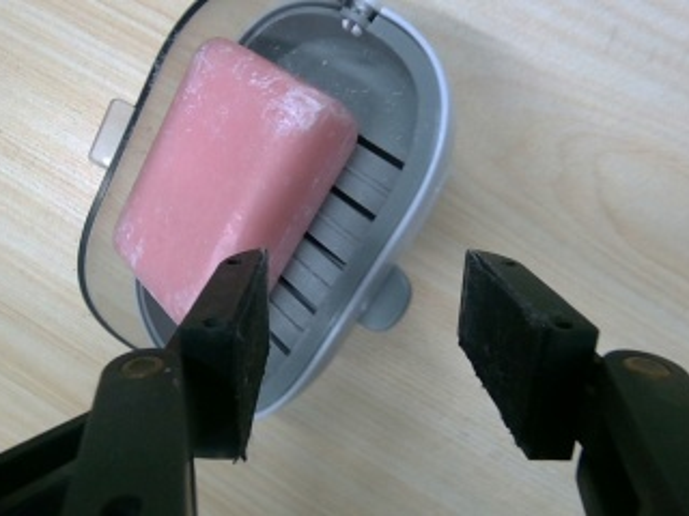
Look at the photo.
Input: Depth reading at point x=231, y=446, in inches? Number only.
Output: 3.0
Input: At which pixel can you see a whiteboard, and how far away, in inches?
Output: whiteboard not visible
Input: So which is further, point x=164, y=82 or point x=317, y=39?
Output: point x=164, y=82
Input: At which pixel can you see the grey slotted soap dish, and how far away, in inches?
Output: x=410, y=119, 5.3 inches
